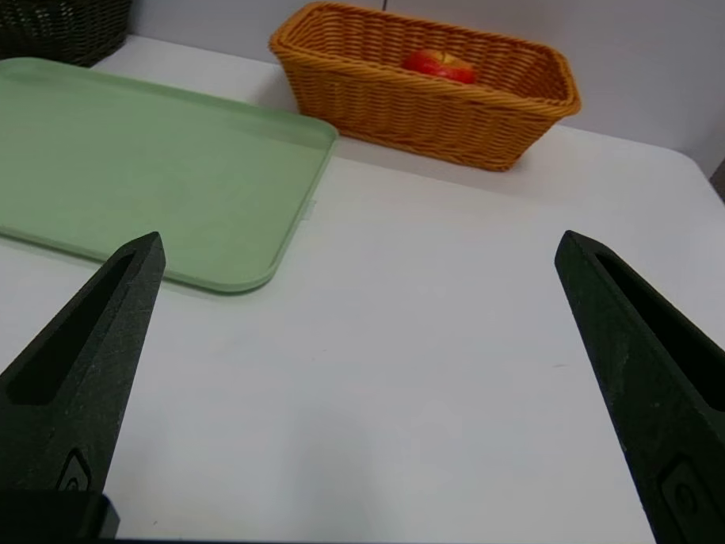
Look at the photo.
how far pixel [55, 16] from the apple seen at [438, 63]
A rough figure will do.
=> About 389 mm
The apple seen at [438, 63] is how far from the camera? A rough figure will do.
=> About 507 mm
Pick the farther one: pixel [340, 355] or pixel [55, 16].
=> Pixel [55, 16]
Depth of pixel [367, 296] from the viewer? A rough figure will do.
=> About 363 mm
